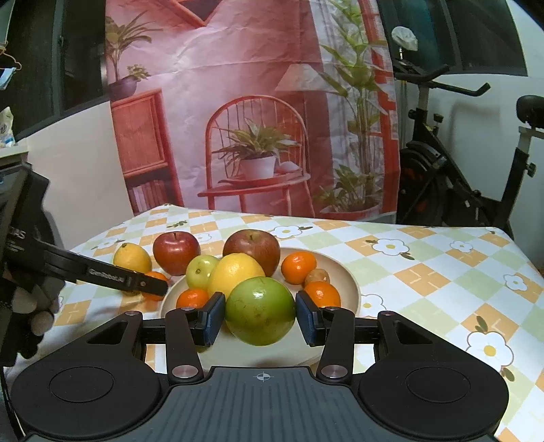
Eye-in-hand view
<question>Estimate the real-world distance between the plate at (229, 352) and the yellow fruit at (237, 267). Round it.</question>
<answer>The estimated distance from the yellow fruit at (237, 267) to the plate at (229, 352) is 3 inches.</answer>
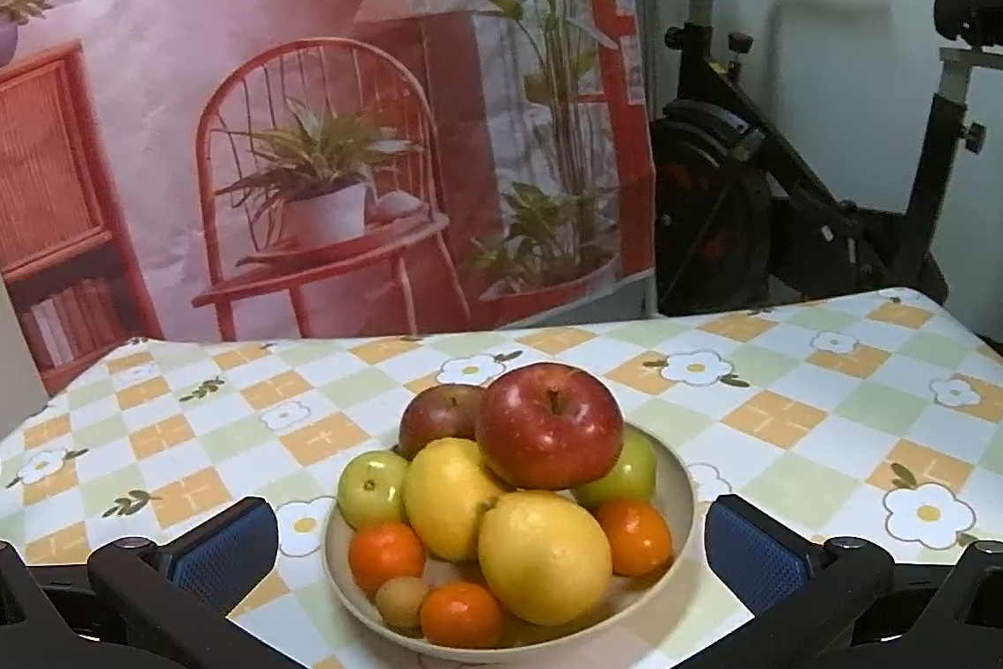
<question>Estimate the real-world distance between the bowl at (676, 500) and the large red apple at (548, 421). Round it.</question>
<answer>The estimated distance from the large red apple at (548, 421) to the bowl at (676, 500) is 4 inches.</answer>
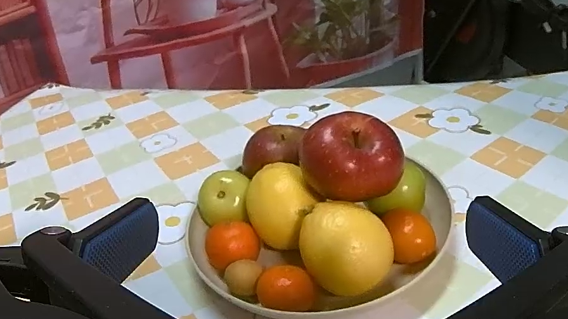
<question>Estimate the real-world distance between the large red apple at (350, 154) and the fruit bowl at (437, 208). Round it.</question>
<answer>The estimated distance from the fruit bowl at (437, 208) to the large red apple at (350, 154) is 4 inches.</answer>
